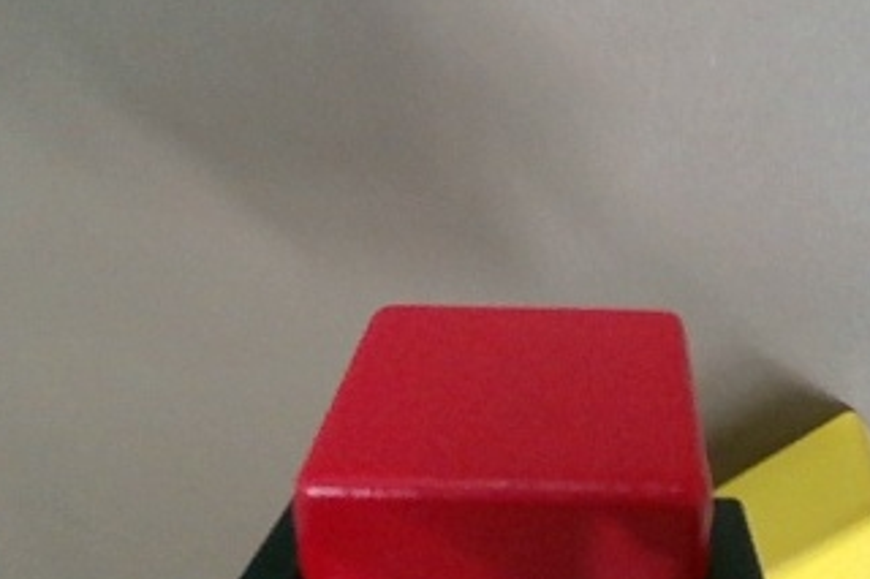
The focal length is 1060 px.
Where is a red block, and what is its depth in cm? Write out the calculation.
Location: (493, 542)
Edges: (296, 544), (709, 554)
Size in pixels = √((709 - 296)² + (554 - 544)²) = 413 px
Actual size ≈ 4.9 cm
Depth = focal length · actual size / size in pixels = 1060 · 4.9 / 413 = 12.6 cm
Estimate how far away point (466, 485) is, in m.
0.122
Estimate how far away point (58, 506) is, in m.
0.318
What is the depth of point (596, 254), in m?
0.278
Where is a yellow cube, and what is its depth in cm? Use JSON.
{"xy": [857, 542], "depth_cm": 23.5}
